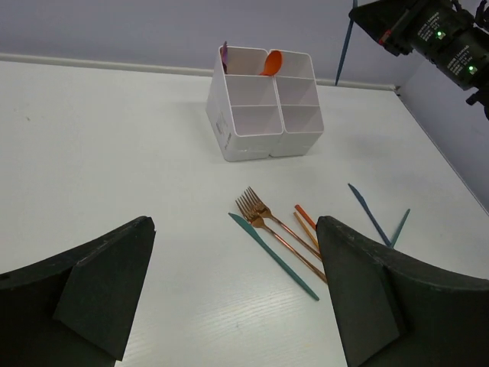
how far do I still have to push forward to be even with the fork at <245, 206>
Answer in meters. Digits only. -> 0.210
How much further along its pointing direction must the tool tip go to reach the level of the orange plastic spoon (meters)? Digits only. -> 0.418
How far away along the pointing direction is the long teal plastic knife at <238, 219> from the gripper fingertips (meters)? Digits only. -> 0.182
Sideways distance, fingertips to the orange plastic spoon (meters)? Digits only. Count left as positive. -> -0.055
